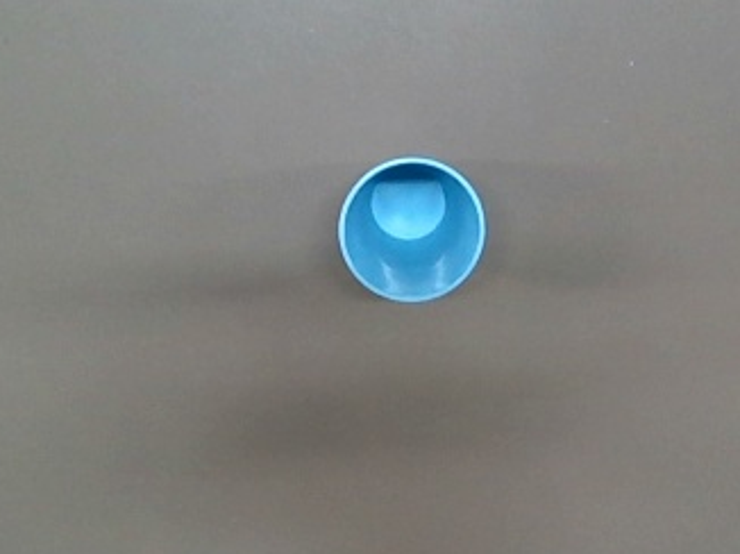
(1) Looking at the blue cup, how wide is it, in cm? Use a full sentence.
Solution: The span of the blue cup from edge to edge is 9 centimeters.
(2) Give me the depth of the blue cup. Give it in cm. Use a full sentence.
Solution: Measured from the camera, the blue cup is 57 centimeters away.
